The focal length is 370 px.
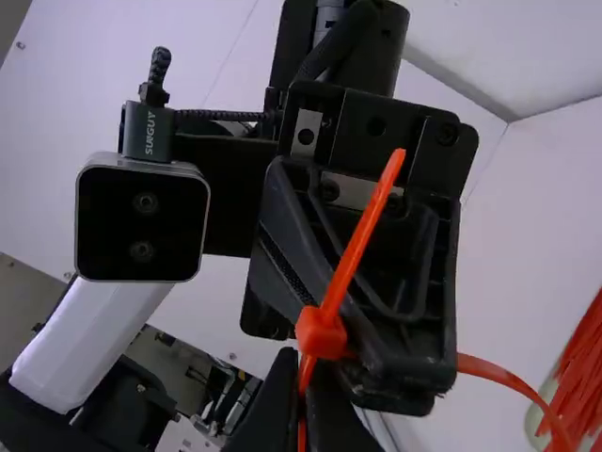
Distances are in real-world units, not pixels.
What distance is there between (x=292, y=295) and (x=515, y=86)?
81.6 centimetres

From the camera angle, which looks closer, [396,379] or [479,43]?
[396,379]

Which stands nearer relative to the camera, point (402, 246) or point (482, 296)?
point (402, 246)

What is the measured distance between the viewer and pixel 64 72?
2.430 ft

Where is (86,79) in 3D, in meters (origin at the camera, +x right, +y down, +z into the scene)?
(-0.441, -0.308, 0.745)

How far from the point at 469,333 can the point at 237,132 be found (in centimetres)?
56.0

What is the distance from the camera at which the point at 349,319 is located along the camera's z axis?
0.075m

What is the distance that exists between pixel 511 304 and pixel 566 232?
129 mm

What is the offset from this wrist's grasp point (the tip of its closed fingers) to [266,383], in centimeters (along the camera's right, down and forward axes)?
(-0.8, -0.5, -2.3)

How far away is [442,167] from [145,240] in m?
0.106

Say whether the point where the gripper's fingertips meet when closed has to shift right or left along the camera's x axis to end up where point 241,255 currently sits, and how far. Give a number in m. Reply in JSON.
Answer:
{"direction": "left", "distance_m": 0.028}

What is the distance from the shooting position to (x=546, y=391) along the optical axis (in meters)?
0.426

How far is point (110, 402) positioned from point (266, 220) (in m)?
0.270

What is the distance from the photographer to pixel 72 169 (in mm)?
763

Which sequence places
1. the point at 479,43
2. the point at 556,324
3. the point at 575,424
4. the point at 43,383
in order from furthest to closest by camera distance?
the point at 479,43, the point at 556,324, the point at 575,424, the point at 43,383

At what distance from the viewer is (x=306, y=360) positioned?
7.5 cm

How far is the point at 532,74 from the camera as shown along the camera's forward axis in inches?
26.39

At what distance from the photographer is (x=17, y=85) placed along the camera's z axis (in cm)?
73.9

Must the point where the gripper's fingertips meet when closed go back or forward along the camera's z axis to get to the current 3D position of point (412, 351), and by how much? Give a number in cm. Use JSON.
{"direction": "back", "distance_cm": 2.6}

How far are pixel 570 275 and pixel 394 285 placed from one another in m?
0.494

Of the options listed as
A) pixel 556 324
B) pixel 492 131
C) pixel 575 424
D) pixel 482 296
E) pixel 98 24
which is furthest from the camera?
pixel 492 131

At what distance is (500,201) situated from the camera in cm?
70.5

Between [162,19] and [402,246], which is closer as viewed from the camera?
[402,246]

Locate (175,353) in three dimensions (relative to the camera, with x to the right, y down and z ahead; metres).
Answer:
(-0.612, 0.593, 1.772)

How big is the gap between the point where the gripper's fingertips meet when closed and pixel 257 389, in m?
1.770

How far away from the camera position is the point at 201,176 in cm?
12.9

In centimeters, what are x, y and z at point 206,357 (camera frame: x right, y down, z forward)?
(-46.6, 61.7, 178.9)
